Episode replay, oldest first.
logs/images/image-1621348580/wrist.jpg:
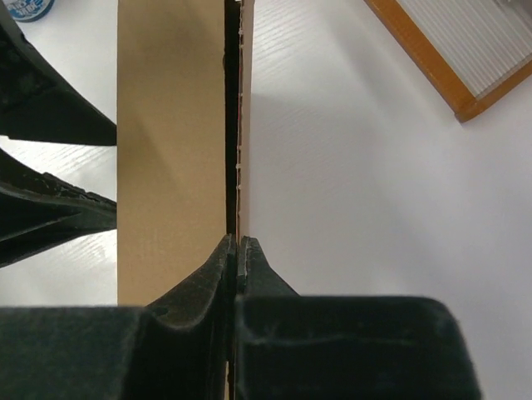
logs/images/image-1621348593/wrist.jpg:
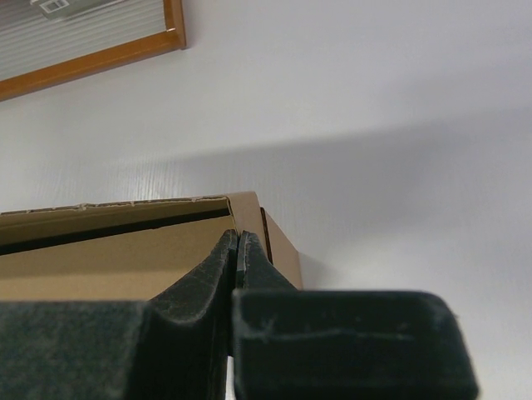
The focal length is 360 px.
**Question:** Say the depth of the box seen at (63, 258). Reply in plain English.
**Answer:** As far as I can tell, the box seen at (63, 258) is 20.3 cm from the camera.

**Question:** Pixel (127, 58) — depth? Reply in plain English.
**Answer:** The distance between the lens and pixel (127, 58) is 43.3 cm.

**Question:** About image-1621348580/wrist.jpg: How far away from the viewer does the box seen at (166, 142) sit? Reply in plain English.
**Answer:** The estimated depth of the box seen at (166, 142) from the camera is 18.3 cm.

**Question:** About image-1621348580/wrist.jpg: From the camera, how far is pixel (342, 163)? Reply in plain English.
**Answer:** Pixel (342, 163) is at a depth of 37.2 cm.

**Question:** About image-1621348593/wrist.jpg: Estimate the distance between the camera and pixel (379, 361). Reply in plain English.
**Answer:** Looking through the camera, pixel (379, 361) is about 3.1 cm away.

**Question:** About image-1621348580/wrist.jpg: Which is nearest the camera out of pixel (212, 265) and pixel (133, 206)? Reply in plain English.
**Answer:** Of pixel (212, 265) and pixel (133, 206), the shallower in depth is pixel (212, 265).

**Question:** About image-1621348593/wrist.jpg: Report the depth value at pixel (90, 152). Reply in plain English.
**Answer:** Pixel (90, 152) lies at roughly 42.6 cm from the camera.

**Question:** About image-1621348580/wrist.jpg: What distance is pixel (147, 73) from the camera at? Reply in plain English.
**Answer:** The depth at pixel (147, 73) is 18.2 cm.

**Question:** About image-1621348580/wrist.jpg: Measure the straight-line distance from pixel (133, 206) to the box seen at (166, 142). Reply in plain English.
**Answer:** Taking depth into account, pixel (133, 206) and the box seen at (166, 142) are 3.8 cm apart.

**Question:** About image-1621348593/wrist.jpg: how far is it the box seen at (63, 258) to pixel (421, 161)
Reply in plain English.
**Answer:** The estimated distance from pixel (421, 161) to the box seen at (63, 258) is 31.7 cm.

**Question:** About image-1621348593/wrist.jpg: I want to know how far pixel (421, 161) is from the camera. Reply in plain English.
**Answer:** The range from the camera to pixel (421, 161) is 35.6 cm.

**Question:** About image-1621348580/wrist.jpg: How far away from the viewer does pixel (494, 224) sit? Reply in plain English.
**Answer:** Pixel (494, 224) appears at a camera distance of 37.4 cm.

